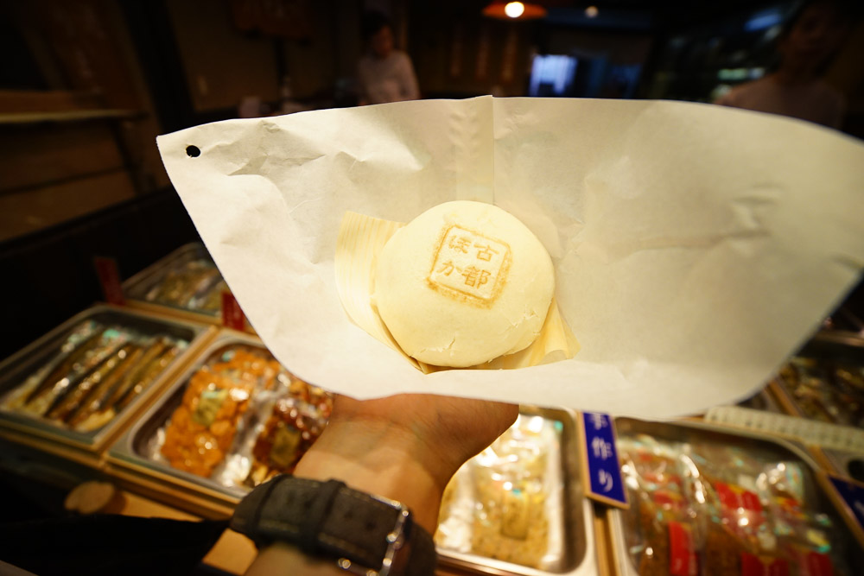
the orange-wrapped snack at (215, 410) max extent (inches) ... 8.2
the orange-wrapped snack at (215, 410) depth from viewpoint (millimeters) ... 647
